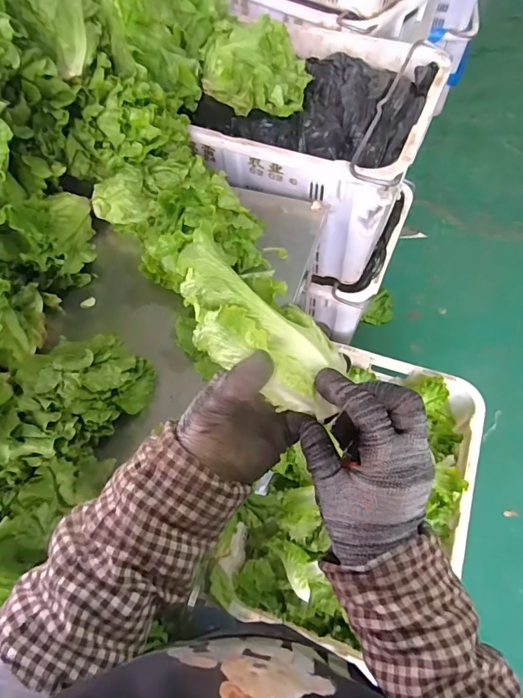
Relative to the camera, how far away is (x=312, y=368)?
307 millimetres

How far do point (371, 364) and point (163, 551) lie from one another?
94.9cm

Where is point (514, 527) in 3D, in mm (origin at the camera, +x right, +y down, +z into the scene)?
(749, 526, 1309)

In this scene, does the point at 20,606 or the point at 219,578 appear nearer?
the point at 20,606

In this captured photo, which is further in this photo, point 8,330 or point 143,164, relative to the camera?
point 143,164

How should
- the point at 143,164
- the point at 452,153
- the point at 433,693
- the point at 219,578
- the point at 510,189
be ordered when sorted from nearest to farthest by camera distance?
the point at 433,693, the point at 143,164, the point at 219,578, the point at 510,189, the point at 452,153

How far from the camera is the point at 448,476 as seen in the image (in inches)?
39.74

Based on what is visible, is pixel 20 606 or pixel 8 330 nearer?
pixel 20 606

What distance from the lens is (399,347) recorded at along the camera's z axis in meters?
1.766

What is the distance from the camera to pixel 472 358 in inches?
60.65

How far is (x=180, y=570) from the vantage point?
0.304 meters

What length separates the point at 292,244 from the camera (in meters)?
0.798

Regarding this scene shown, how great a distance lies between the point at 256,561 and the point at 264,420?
816 mm

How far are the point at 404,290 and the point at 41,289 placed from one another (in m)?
1.439

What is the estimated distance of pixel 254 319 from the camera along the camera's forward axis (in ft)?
1.032

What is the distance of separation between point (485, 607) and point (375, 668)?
52.72 inches

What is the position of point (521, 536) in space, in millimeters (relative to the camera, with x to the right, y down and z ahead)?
(761, 546, 1294)

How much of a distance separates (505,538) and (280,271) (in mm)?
1134

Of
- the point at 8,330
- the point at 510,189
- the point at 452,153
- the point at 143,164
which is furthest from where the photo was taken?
the point at 452,153

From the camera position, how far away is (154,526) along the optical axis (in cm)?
29.9

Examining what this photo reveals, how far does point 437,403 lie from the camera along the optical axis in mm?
1135

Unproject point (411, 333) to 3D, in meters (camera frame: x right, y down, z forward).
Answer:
(0.587, -0.062, 1.736)

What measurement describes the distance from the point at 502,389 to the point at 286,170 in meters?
1.068
